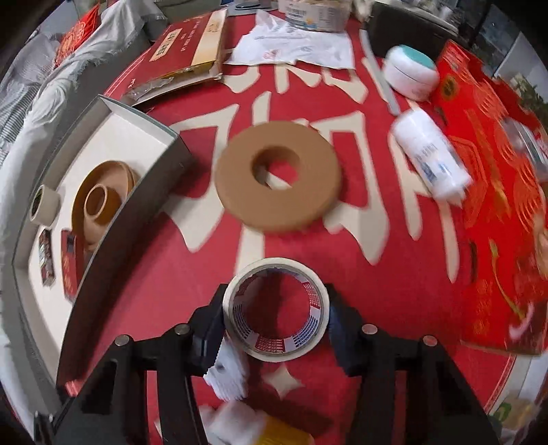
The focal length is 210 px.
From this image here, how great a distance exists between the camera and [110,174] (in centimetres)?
14.4

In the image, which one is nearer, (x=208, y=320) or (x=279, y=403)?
(x=208, y=320)

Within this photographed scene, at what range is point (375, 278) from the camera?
128 millimetres

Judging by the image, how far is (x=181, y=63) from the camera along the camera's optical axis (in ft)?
0.53

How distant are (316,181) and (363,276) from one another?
68 millimetres

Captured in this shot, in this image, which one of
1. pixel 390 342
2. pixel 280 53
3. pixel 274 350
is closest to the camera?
pixel 390 342

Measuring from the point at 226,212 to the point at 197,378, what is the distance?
0.12m

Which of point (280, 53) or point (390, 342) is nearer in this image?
point (390, 342)

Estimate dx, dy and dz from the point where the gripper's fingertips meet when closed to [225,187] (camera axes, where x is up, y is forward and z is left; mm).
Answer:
(66, 0, 34)

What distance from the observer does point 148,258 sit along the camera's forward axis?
0.14 m

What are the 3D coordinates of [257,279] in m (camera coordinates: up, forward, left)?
(-0.029, 0.131, 0.012)

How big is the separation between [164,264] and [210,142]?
0.10 metres

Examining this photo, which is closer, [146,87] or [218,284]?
[218,284]

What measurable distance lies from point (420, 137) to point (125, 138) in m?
0.27

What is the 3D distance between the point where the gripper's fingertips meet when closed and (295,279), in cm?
1.4

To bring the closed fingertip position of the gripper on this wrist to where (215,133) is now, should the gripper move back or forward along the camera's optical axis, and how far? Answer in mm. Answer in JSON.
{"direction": "forward", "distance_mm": 30}

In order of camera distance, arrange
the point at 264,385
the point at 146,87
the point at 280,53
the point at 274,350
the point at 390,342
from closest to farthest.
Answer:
the point at 390,342, the point at 274,350, the point at 264,385, the point at 146,87, the point at 280,53

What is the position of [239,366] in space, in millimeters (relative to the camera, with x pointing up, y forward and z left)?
(-76, 103, 21)

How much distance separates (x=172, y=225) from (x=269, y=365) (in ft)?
0.39

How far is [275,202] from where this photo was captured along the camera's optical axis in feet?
0.41

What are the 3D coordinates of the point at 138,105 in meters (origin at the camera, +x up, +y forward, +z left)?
(0.153, 0.177, 0.164)

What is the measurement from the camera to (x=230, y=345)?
10.5 centimetres

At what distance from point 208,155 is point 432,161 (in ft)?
0.56

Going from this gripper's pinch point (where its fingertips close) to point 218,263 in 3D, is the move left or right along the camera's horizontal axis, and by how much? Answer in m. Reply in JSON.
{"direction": "left", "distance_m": 0.039}

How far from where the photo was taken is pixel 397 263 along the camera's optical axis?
129 millimetres

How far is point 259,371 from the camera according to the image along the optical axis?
11.7cm

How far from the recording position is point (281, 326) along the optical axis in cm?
12.4
